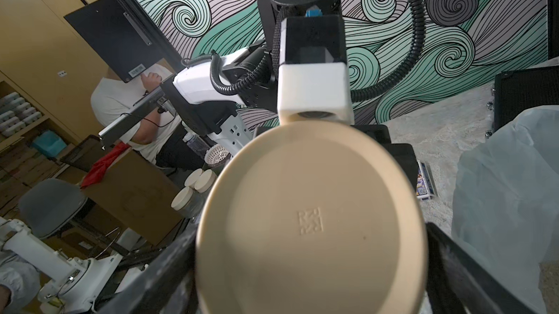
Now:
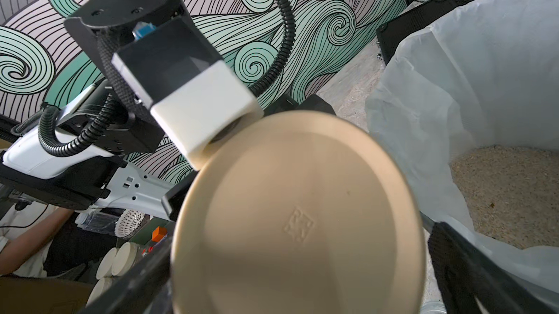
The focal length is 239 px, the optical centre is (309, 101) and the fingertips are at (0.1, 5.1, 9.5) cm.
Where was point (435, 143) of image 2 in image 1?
[531, 234]
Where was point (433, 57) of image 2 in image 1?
out of view
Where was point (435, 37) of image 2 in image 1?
out of view
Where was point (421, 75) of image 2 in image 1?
[540, 155]
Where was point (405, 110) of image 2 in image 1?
[505, 186]
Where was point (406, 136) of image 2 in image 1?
[497, 212]
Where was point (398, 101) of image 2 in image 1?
[499, 172]
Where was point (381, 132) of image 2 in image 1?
[468, 195]
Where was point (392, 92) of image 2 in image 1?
[495, 159]
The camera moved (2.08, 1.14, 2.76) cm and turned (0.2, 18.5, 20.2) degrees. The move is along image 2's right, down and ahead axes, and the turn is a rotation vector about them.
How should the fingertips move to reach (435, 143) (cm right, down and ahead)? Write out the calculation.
Same point in image 1: (531, 234)
Lens distortion: small
With the camera's turn undone = (531, 234) rotated by (-0.2, -18.5, -20.2) degrees = (442, 151)
Disparity in y = 151 - 143 = 8 px, too small to triangulate
Estimated depth ~ 27.4 cm
Right of the camera ~ 14.5 cm
Down from the camera ~ 4.5 cm
From the fingertips = (right, down, depth) - fingertips = (14.5, 4.5, 27.4) - (0.1, 5.1, 9.5) = (14.4, -0.6, 17.9) cm
Would closing now pinch that exact spot? no
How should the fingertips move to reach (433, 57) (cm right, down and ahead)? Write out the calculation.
Same point in image 1: out of view, so can't triangulate
Estimated depth ~ 28.9 cm
Right of the camera ~ 15.0 cm
Down from the camera ~ -5.0 cm
From the fingertips = (right, down, depth) - fingertips = (15.0, -5.0, 28.9) - (0.1, 5.1, 9.5) = (14.9, -10.1, 19.4) cm
Would closing now pinch that exact spot? no
